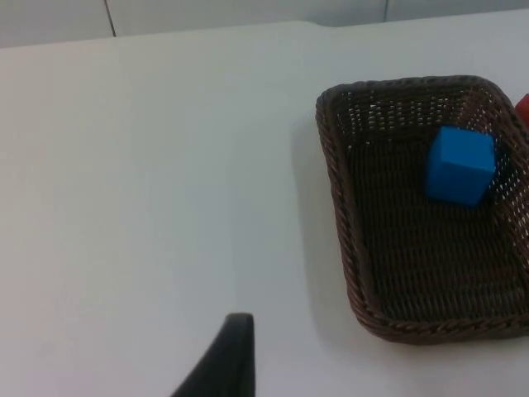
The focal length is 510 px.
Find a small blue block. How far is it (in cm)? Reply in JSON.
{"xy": [461, 165], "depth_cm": 46.2}
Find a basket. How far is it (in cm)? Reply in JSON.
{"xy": [436, 272], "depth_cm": 45.4}
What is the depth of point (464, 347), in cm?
41.8
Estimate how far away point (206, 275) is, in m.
0.468
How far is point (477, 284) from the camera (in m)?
0.445
